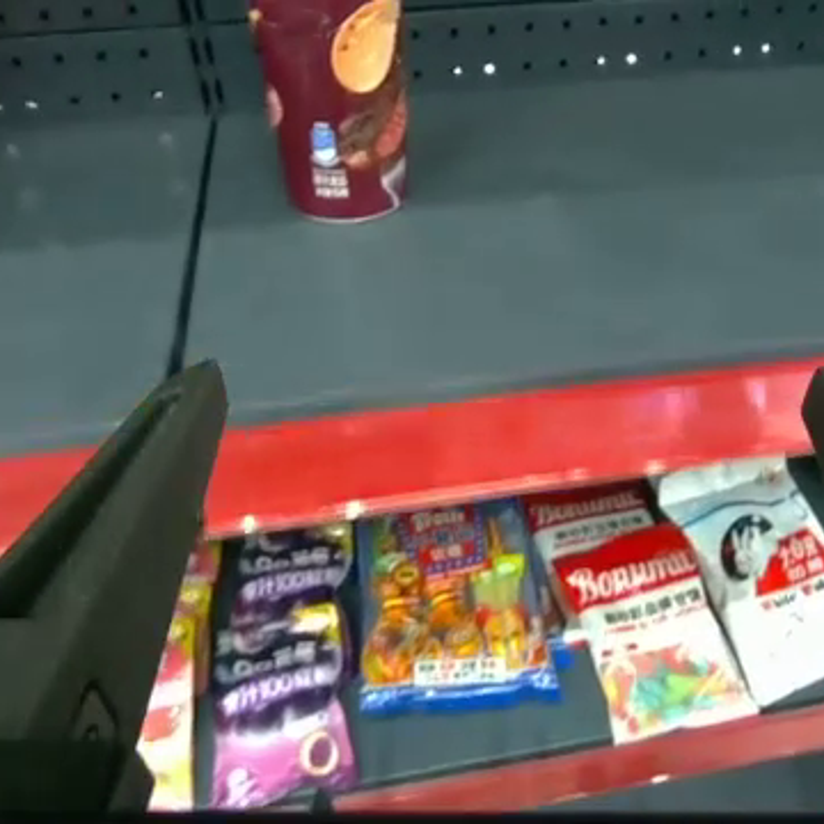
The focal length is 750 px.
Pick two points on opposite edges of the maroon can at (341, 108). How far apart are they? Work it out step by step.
Physical size ~ 6.5 cm
Endpoints: (268, 113), (405, 104)
Size in the image = sqrt((405 - 268)**2 + (113 - 104)**2) = 137 px
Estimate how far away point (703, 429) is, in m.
0.30
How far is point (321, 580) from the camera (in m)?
0.67
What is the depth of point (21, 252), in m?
0.37
